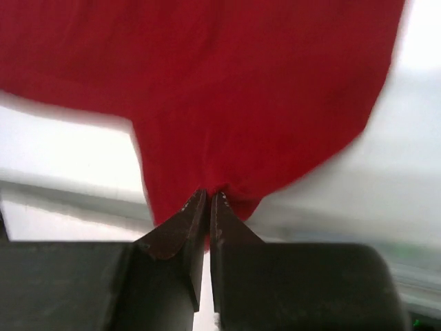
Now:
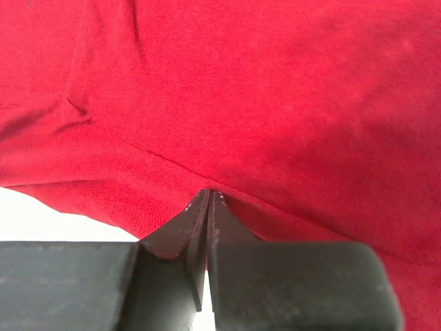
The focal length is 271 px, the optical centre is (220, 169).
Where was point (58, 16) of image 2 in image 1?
out of view
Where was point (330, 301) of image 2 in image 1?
on the gripper
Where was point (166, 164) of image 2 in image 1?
out of view
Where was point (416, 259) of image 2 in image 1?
out of view
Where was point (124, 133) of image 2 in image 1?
out of view
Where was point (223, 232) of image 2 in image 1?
on the gripper
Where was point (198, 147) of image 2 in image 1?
out of view
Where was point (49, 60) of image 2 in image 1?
out of view
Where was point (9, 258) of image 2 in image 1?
on the gripper
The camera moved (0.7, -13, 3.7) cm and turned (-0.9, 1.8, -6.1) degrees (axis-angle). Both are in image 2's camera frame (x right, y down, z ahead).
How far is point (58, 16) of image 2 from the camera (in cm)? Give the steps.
Same point in image 1: out of view, so can't triangulate
Depth: about 15.6 cm
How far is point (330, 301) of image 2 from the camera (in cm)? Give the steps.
Same point in image 1: it moves with the camera, so can't triangulate
Depth: about 3.1 cm
